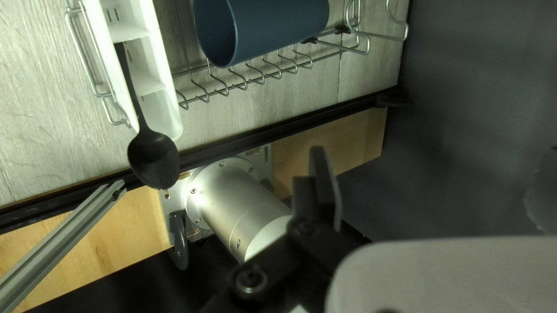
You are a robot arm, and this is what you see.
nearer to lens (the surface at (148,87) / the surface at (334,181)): the surface at (334,181)
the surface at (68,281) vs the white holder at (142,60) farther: the surface at (68,281)
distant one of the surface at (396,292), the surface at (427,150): the surface at (427,150)
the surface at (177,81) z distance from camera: 45.1 centimeters
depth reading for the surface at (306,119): 58.9 centimeters
